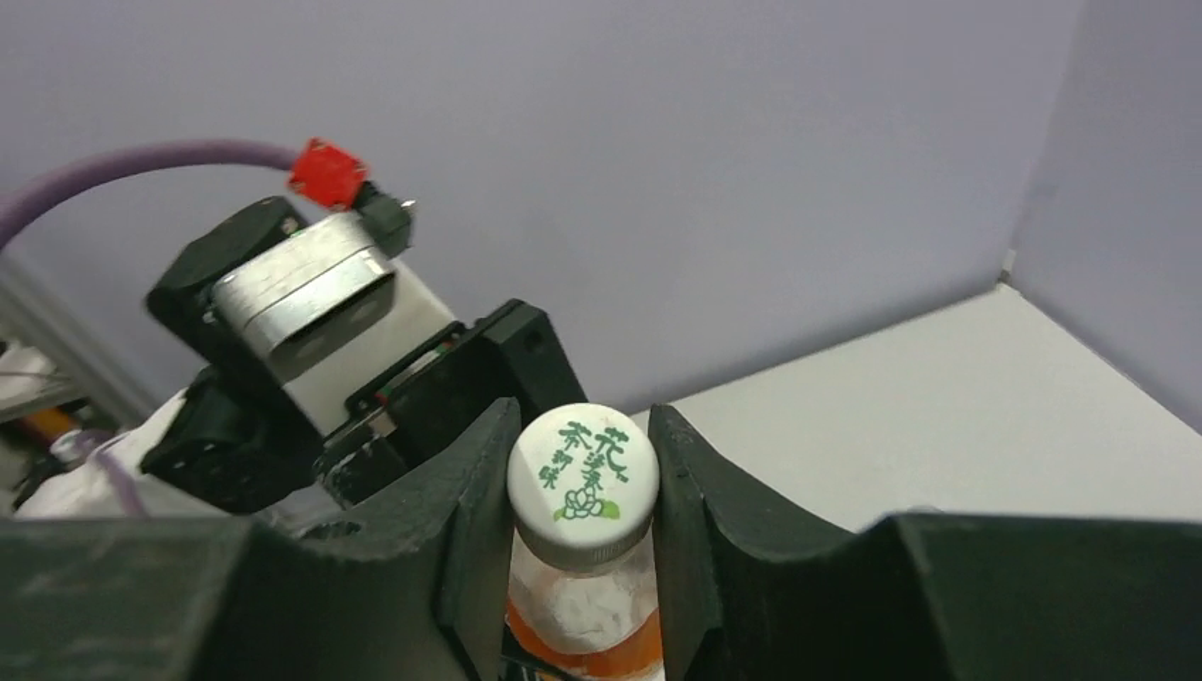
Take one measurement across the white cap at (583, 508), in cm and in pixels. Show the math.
Physical size ≈ 3.2 cm
Edge pixels: (583, 403), (583, 571)
Size in pixels = 571 − 403 = 168 px
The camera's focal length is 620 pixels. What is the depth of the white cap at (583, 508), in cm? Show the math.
Depth = focal length × physical size ÷ size in pixels = 620 × 3.2 ÷ 168 = 11.8 cm
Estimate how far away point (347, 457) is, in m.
0.187
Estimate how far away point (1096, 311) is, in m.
0.723
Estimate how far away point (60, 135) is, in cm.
45.9
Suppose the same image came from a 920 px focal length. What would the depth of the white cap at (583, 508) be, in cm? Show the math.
Depth = focal length × physical size ÷ size in pixels = 920 × 3.2 ÷ 168 = 17.5 cm
